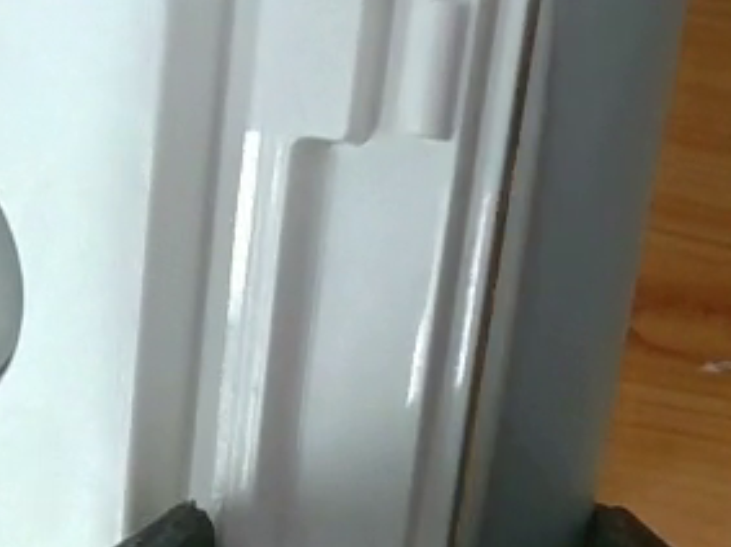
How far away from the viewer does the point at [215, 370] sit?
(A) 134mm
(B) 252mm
A
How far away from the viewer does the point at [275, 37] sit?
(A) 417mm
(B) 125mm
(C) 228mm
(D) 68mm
B
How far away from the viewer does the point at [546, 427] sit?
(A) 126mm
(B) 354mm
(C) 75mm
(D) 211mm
A
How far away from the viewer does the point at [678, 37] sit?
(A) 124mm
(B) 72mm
A
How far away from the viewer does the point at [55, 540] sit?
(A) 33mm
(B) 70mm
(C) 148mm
C
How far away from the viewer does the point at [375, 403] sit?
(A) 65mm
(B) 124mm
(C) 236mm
B
